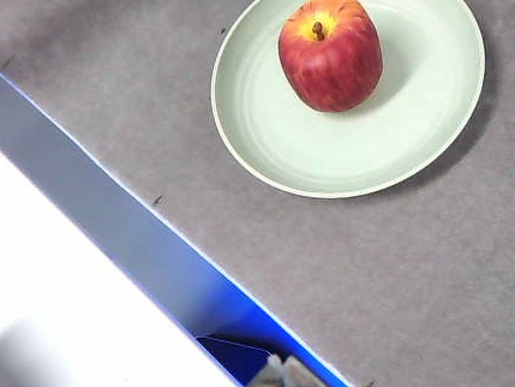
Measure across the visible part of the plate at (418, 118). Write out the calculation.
Physical span ≈ 20.1 cm
Edges: (210, 91), (480, 91)
Apparent span = 480 - 210 = 270 px
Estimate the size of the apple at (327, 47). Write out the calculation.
Physical span ≈ 7.6 cm
Edges: (301, 8), (363, 101)
Apparent span = √((363 - 301)² + (101 - 8)²) = 112 px
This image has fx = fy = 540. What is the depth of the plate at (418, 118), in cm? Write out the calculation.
Depth = focal length · physical span / apparent span = 540 · 20.1 / 270 = 40.2 cm
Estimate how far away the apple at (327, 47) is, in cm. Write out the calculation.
Depth = focal length · physical span / apparent span = 540 · 7.6 / 112 = 36.6 cm
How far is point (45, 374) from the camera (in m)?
0.41
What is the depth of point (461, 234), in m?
0.37
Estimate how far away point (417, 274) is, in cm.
37.2
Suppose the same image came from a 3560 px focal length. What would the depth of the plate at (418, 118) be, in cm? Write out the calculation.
Depth = focal length · physical span / apparent span = 3560 · 20.1 / 270 = 265.0 cm
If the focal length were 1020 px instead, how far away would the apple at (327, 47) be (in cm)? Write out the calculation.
Depth = focal length · physical span / apparent span = 1020 · 7.6 / 112 = 69.2 cm
